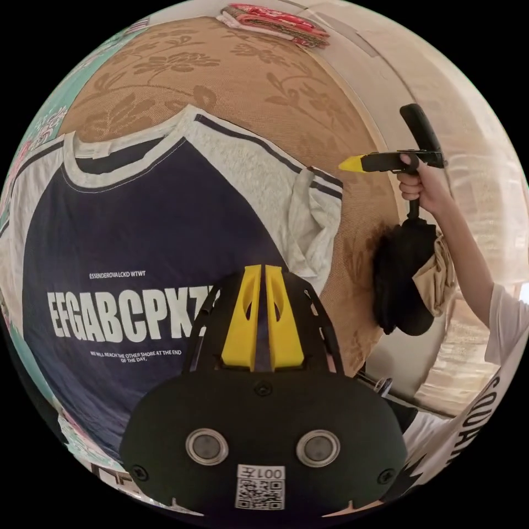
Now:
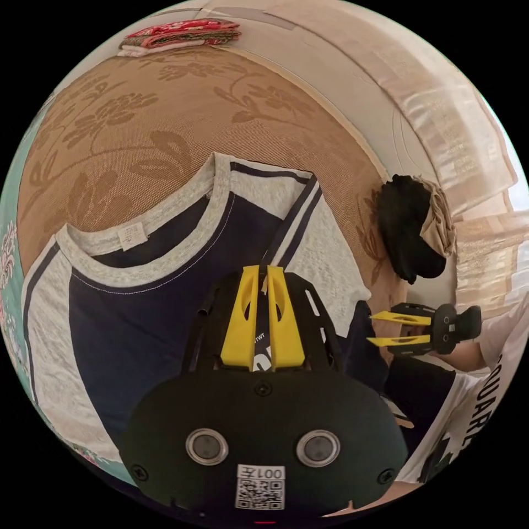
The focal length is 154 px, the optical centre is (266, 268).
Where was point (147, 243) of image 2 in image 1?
moved
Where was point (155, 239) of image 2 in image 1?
moved
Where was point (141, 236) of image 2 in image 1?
moved
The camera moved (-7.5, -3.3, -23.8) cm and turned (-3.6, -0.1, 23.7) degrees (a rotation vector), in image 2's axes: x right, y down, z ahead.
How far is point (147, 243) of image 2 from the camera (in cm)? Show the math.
In image 1: it moved, so can't triangulate
Estimated depth ≈ 14.6 cm
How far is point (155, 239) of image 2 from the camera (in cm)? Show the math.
In image 1: it moved, so can't triangulate
Estimated depth ≈ 15.1 cm
